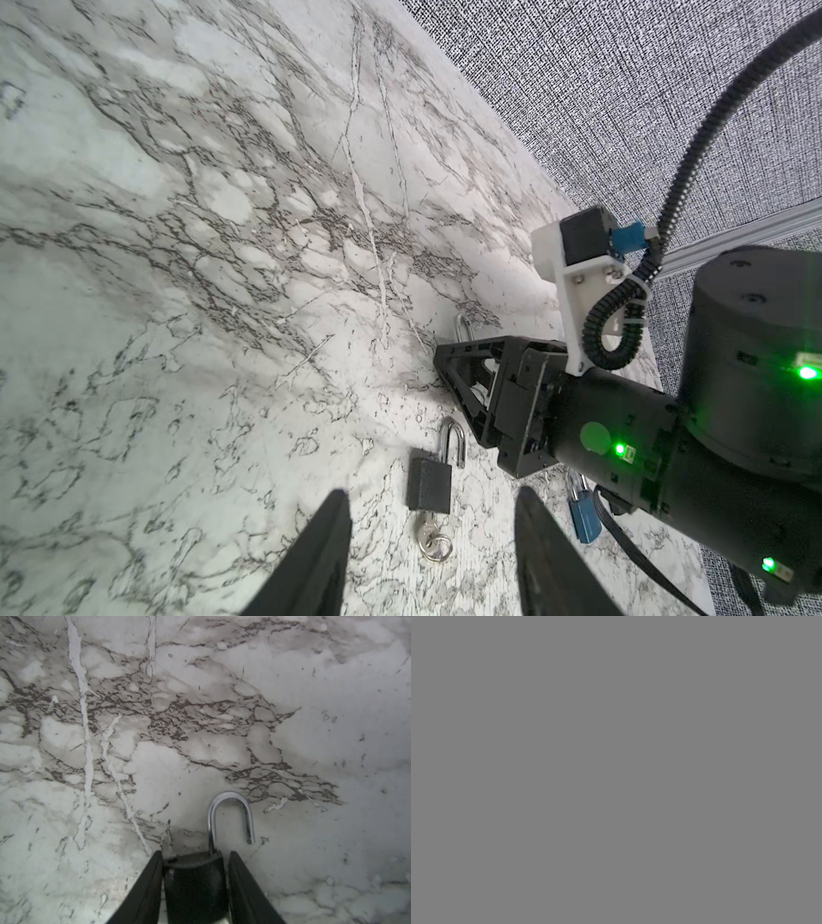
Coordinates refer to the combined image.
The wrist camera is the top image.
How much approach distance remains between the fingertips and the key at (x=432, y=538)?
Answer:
about 7.9 centimeters
